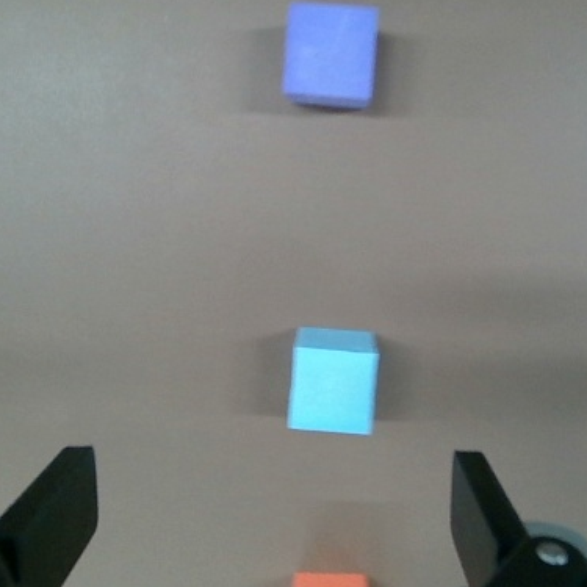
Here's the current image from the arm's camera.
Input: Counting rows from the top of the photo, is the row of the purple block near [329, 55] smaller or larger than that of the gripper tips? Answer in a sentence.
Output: The row number is smaller for the purple block near [329, 55].
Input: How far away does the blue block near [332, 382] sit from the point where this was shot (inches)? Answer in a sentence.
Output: In camera coordinates, the blue block near [332, 382] has a depth of 17.0 in.
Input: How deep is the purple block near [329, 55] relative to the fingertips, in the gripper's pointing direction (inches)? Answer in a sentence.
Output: Along where the gripper points, the separation between its tips and the purple block near [329, 55] is 10.5 in.
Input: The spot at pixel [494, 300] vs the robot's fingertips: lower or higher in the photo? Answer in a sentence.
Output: In the photo, the spot at pixel [494, 300] appears higher than the robot's fingertips.
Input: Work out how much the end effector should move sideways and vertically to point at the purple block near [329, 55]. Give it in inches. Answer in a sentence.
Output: To line the gripper up with the purple block near [329, 55], it should move 0.8 in to the right and 6.2 in up.
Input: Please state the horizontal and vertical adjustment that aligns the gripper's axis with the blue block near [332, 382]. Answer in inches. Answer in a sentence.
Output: The sideways and vertical offset from the gripper's axis to the blue block near [332, 382] is 0.9 in to the right and 2.8 in down.
